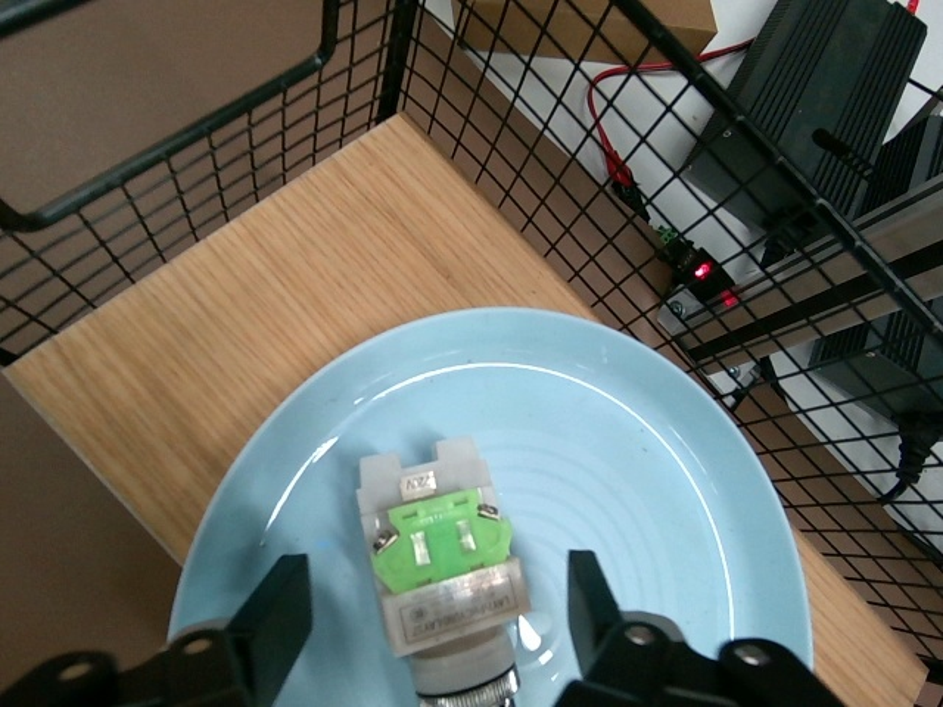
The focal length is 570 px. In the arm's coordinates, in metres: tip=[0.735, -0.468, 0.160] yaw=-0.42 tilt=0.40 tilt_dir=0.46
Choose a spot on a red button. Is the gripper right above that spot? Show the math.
Red button: pixel (442, 545)
Spot straight below the gripper: (440, 575)
Gap right in the picture ≈ -0.004 m
Gap up in the picture ≈ 0.010 m
Picture right, in the arm's axes = (cos(yaw), sin(yaw)) = (cos(-0.42), sin(-0.42)) = (0.913, -0.408)
Picture up, in the arm's axes = (-sin(yaw), cos(yaw)) = (0.408, 0.913)
Move = gap right × picture right + gap up × picture up = -0.004 × (0.913, -0.408) + 0.010 × (0.408, 0.913) = (0.000, 0.011) m
New position = tip + move = (0.735, -0.468) + (0.000, 0.011) = (0.735, -0.457) m
Length of the move = √(0.000² + 0.011²) = 0.011 m
Lined up (within 0.02 m)? 0.011 < 0.02, so yes
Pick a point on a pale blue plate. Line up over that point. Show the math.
Pale blue plate: pixel (634, 472)
Spot straight below the gripper: (440, 575)
Gap right in the picture ≈ 0.068 m
Gap up in the picture ≈ 0.028 m
Picture right, in the arm's axes = (cos(yaw), sin(yaw)) = (cos(-0.42), sin(-0.42)) = (0.913, -0.408)
Picture up, in the arm's axes = (-sin(yaw), cos(yaw)) = (0.408, 0.913)
Move = gap right × picture right + gap up × picture up = 0.068 × (0.913, -0.408) + 0.028 × (0.408, 0.913) = (0.074, -0.002) m
New position = tip + move = (0.735, -0.468) + (0.074, -0.002) = (0.809, -0.470) m
Length of the move = √(0.074² + (-0.002)²) = 0.074 m
Already lined up (within 0.02 m)? 0.074 ≥ 0.02, so no
